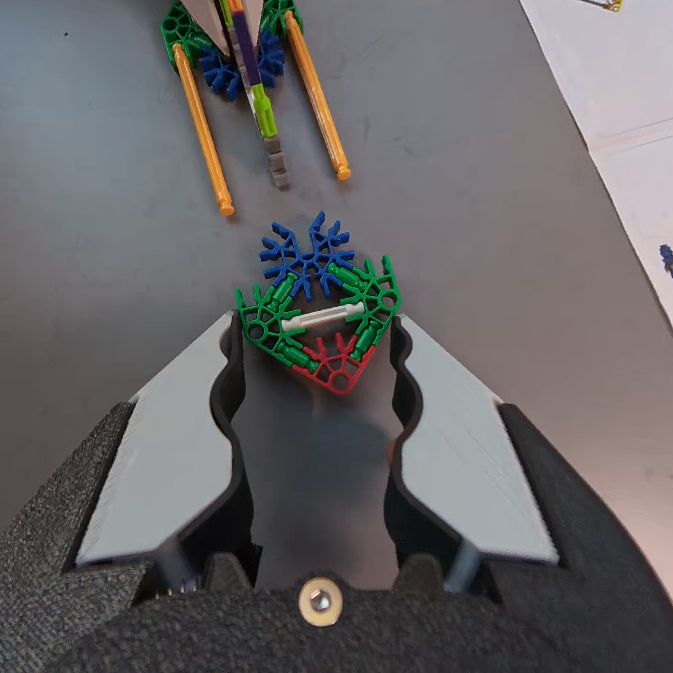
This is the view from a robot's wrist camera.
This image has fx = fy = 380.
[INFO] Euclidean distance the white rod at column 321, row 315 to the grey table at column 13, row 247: 139 millimetres
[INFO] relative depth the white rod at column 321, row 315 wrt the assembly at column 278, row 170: -22 millimetres
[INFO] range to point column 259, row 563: 139 millimetres
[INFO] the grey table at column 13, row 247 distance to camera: 163 millimetres
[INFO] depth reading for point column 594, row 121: 186 millimetres
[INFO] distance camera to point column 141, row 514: 64 millimetres
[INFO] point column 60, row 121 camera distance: 177 millimetres
